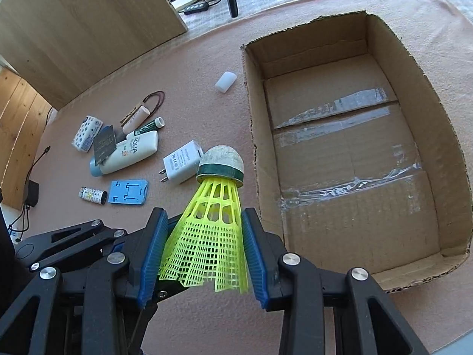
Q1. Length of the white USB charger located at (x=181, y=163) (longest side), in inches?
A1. 2.1 inches

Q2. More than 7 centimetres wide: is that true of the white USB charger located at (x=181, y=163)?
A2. No

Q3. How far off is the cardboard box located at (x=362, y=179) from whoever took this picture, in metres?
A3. 0.181 metres

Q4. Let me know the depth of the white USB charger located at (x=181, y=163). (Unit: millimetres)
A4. 276 millimetres

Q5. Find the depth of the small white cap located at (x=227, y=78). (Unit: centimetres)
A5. 31.2 centimetres

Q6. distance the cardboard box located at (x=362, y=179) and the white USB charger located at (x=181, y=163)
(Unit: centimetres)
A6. 19.9 centimetres

